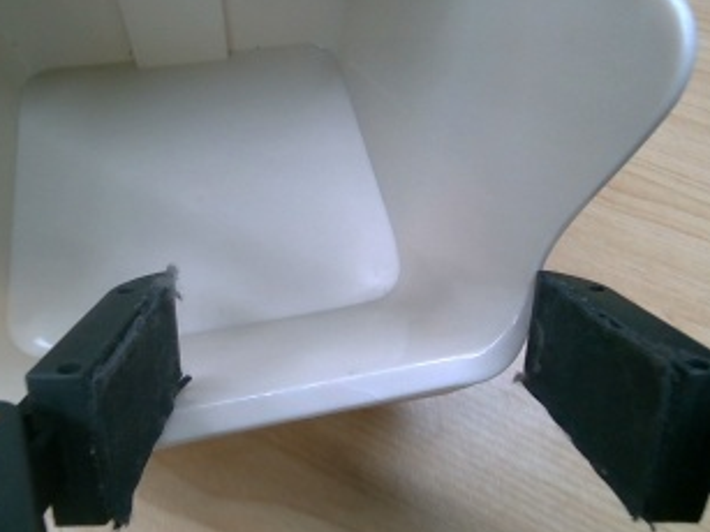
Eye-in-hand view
Estimate how far from the lens the box @ (202, 232) is.
[a] 18 cm
[b] 11 cm
[c] 6 cm
=> [a] 18 cm
Estimate how far from the lens pixel (230, 491) is.
[a] 21 cm
[b] 14 cm
[c] 34 cm
=> [b] 14 cm
Estimate how far from the lens pixel (149, 165) is.
[a] 5 cm
[b] 2 cm
[c] 9 cm
[d] 19 cm
=> [d] 19 cm
Estimate how far from the lens pixel (405, 239) is.
[a] 9 cm
[b] 4 cm
[c] 36 cm
[d] 18 cm
=> [d] 18 cm
Estimate how far from the lens pixel (593, 477) is.
[a] 15 cm
[b] 27 cm
=> [a] 15 cm
Estimate how far from the lens pixel (301, 200) is.
[a] 74 cm
[b] 19 cm
[c] 37 cm
=> [b] 19 cm
